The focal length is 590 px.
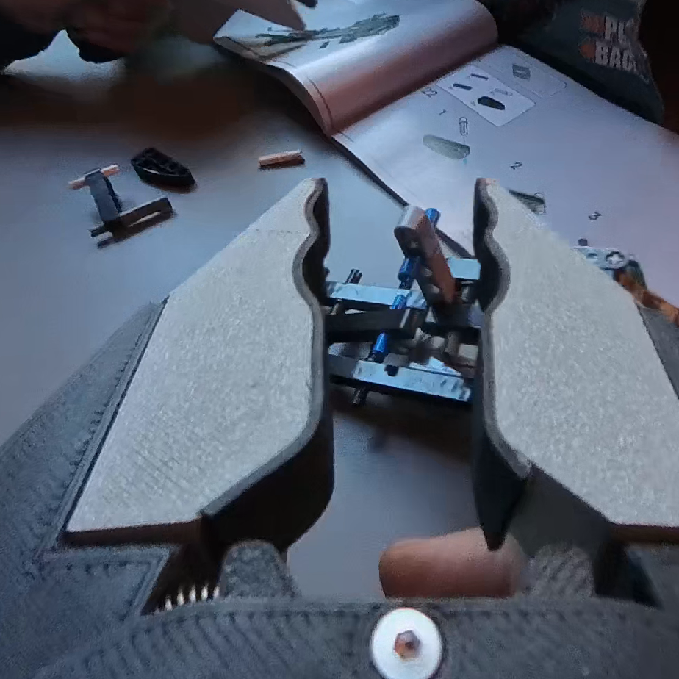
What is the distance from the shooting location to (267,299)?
97 millimetres

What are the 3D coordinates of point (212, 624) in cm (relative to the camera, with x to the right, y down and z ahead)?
(-1.1, 2.4, 5.8)

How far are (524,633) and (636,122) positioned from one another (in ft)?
0.95

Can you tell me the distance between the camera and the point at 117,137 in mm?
356

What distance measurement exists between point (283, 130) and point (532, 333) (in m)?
0.28

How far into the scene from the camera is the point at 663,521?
0.212ft

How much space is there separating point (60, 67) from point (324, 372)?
0.44 meters

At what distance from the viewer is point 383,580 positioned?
6.97 inches

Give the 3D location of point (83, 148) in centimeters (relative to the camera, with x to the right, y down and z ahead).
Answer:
(-15.1, -11.7, 35.7)

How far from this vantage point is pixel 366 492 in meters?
0.21

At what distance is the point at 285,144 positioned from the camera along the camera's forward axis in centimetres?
32.1

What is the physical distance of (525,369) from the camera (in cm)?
8.2

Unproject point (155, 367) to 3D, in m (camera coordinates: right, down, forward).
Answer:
(-0.025, 0.003, 0.087)

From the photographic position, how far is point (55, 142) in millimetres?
366

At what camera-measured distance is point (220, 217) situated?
298mm
